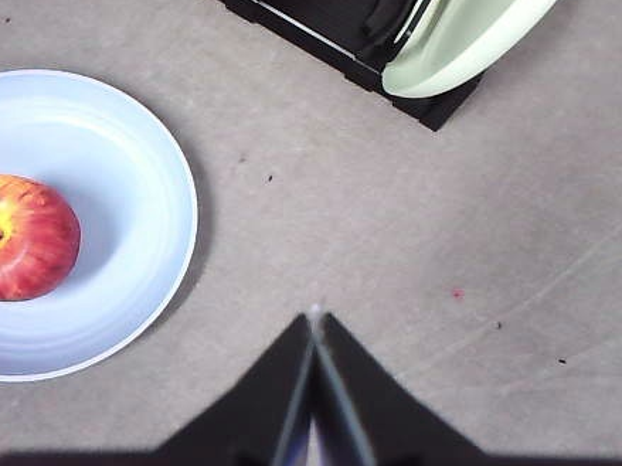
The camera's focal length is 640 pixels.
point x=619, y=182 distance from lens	20.2 inches
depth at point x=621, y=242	19.7 inches
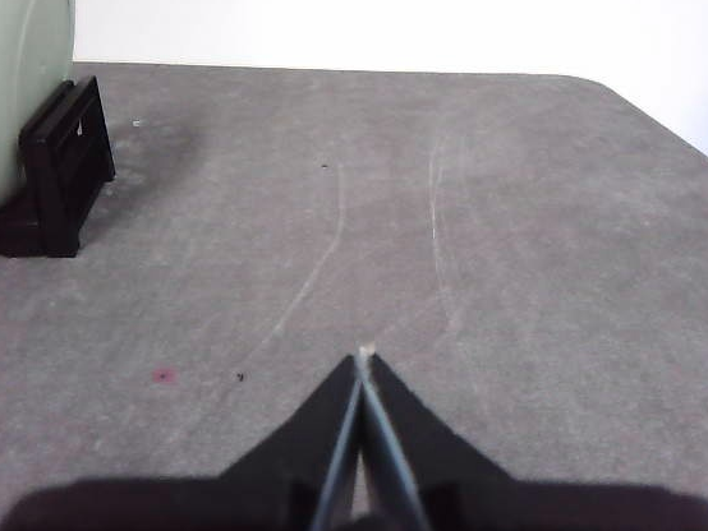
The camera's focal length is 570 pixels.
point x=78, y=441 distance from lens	9.9 inches
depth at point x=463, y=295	13.9 inches
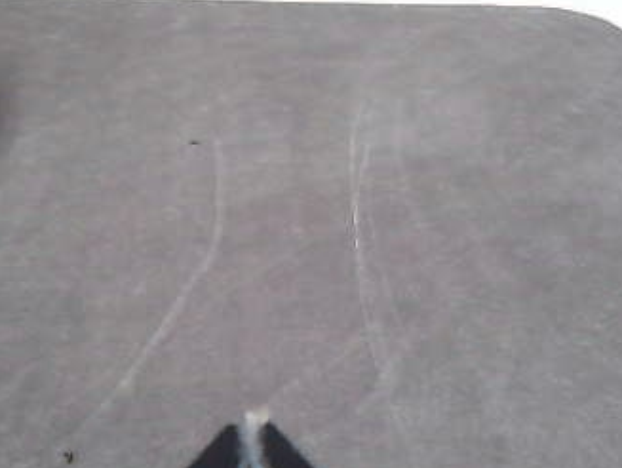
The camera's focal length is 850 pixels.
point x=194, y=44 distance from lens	25.2 inches
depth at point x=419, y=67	25.2 inches
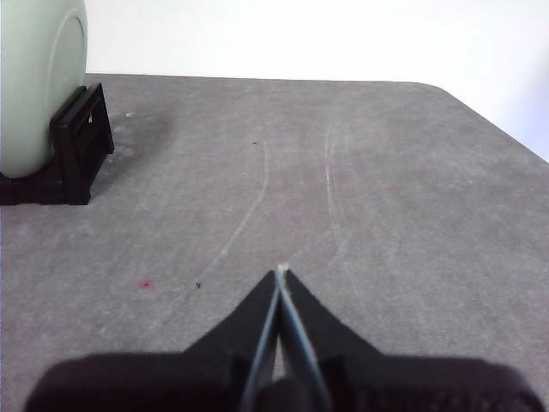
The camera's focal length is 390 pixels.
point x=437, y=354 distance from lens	9.8 inches
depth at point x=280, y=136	20.4 inches
